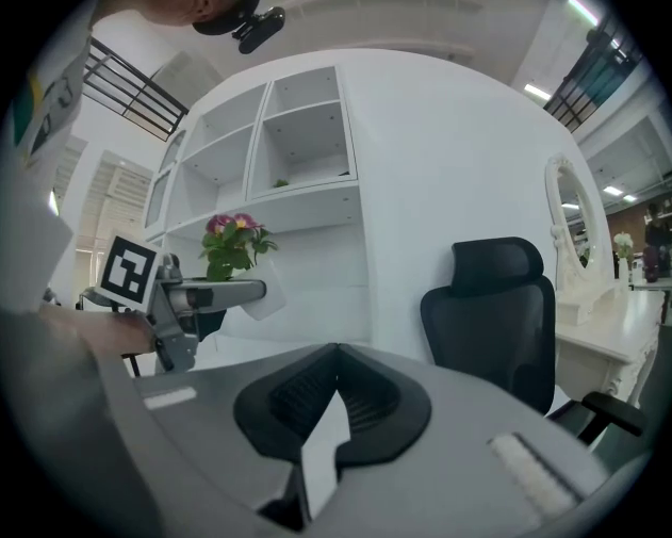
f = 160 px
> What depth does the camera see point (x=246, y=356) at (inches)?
Maybe 22.5 inches.
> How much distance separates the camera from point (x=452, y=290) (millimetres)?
Estimated at 415 millimetres.
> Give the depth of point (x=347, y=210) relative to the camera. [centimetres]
About 46.0 centimetres.
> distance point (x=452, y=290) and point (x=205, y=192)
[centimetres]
105.4 centimetres or so.
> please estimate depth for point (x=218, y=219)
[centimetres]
Somewhere near 18.8 centimetres.
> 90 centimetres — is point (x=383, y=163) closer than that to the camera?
Yep.
